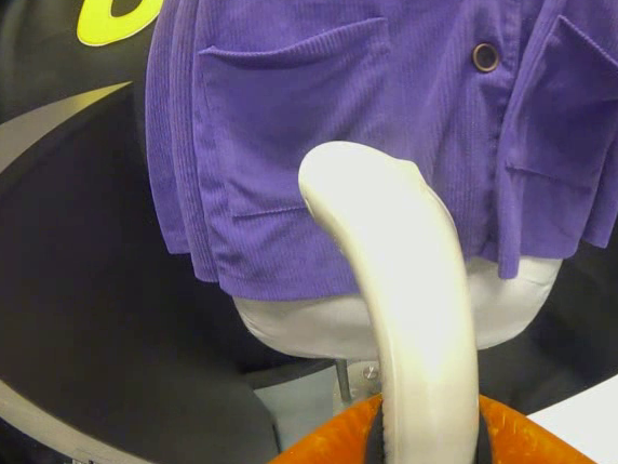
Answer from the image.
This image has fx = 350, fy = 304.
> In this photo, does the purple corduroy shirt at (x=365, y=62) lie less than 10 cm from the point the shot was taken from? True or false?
false
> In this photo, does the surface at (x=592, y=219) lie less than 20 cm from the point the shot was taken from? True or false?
false
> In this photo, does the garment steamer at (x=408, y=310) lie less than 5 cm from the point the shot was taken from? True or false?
false
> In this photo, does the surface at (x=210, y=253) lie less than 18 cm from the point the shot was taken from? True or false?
false
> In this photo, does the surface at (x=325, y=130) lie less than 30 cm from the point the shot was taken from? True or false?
true
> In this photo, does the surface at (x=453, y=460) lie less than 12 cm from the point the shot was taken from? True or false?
true
